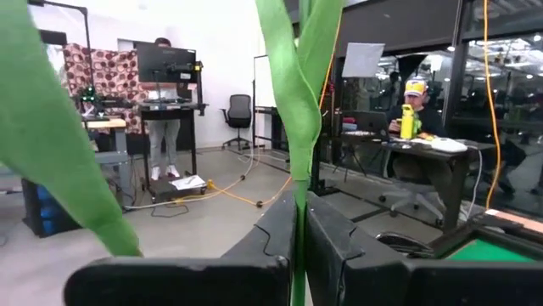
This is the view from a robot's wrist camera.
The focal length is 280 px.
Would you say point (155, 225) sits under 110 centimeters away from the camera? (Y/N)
N
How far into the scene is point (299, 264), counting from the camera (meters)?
0.089 meters
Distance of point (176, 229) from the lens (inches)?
86.8 inches
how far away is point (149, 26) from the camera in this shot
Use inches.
155.0 inches
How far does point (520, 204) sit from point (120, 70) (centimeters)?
477.9 centimeters
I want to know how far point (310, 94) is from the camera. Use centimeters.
8.8 centimeters
